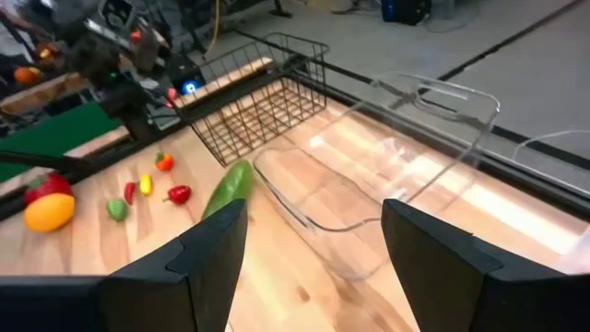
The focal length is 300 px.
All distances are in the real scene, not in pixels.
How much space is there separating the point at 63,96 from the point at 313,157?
149.5 cm

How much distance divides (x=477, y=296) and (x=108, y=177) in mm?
697

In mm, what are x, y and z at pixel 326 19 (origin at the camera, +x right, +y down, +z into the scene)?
(423, -1866, 3825)

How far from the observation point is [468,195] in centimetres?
36.3

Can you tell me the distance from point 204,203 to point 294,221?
0.164 meters

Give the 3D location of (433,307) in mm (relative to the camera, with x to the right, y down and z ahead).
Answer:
(38, 39, 80)

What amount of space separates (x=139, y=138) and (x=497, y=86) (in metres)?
2.129

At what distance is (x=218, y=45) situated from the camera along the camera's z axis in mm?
3866

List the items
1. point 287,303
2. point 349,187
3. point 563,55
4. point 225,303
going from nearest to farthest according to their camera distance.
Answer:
point 225,303 < point 287,303 < point 349,187 < point 563,55

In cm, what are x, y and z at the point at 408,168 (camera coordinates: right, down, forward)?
(16.3, 0.4, 42.3)

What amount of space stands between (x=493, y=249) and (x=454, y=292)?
0.046 ft

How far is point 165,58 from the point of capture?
505 millimetres

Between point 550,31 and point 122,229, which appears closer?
point 122,229

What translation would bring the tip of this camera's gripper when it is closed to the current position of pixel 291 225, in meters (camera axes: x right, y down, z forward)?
(-0.013, 0.062, 0.291)

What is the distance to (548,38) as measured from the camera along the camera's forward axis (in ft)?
7.216

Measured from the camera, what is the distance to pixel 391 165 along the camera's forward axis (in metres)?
0.436

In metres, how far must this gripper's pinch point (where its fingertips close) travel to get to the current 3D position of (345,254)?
0.257

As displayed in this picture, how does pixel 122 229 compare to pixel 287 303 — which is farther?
pixel 122 229

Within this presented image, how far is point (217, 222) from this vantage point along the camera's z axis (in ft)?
0.277

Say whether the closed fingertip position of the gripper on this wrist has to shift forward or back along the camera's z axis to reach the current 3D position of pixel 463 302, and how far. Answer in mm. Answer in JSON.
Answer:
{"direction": "back", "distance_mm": 40}

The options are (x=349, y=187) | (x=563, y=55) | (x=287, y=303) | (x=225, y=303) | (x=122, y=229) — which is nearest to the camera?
(x=225, y=303)

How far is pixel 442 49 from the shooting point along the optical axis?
2.458m

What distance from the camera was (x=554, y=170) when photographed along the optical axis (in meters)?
1.348

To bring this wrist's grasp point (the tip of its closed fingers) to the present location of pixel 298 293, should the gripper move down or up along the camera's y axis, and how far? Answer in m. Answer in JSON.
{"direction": "down", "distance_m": 0.122}

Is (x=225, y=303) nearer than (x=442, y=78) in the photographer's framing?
Yes

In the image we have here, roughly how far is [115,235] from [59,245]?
0.351 ft

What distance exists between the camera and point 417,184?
0.396 meters
